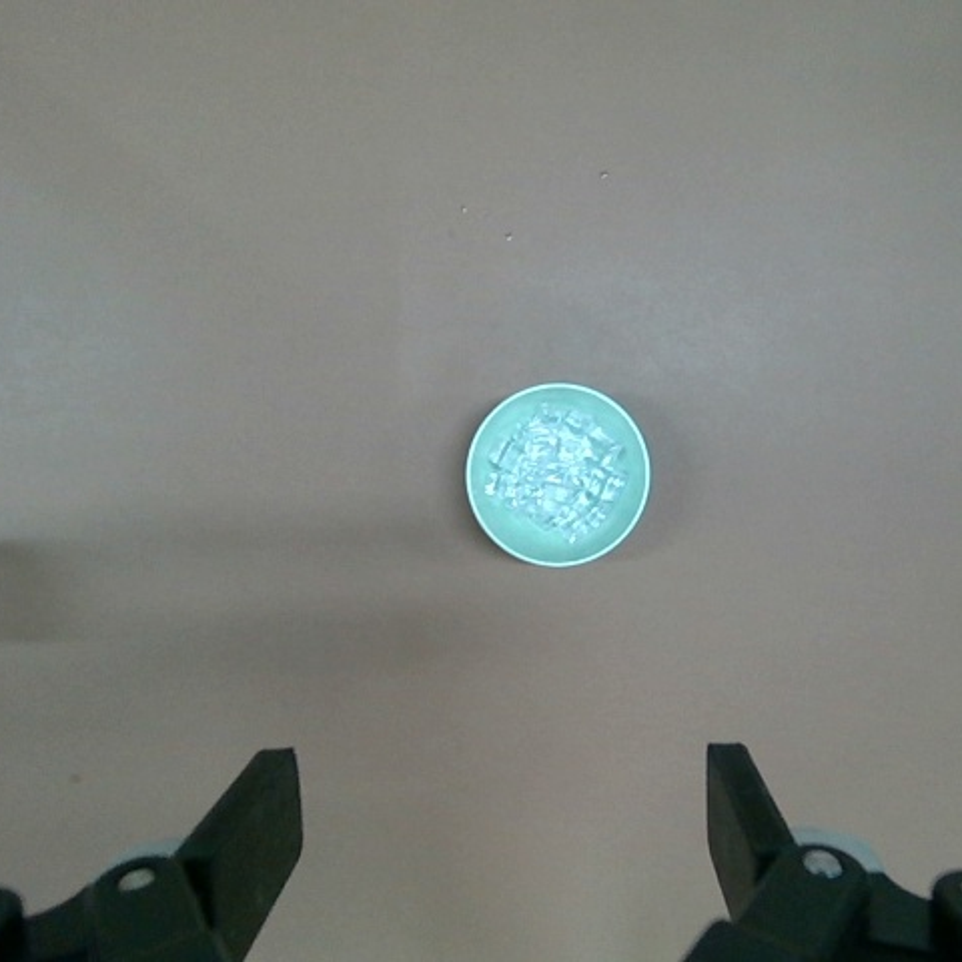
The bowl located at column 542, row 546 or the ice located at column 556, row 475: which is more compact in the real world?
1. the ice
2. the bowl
1.
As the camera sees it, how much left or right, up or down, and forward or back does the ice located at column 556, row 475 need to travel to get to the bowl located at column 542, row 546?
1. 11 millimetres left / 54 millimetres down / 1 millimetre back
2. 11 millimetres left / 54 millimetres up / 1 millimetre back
1.
